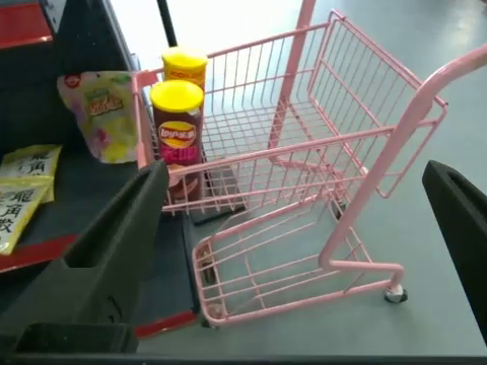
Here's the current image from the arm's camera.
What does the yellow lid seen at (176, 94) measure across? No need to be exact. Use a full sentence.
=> The width across the yellow lid seen at (176, 94) works out to 68 millimeters.
